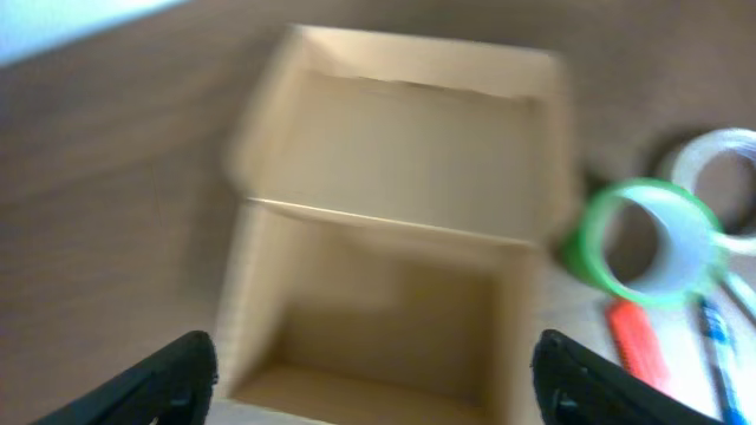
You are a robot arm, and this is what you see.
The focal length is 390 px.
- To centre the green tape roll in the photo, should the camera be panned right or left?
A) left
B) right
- B
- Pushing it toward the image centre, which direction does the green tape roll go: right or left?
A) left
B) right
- A
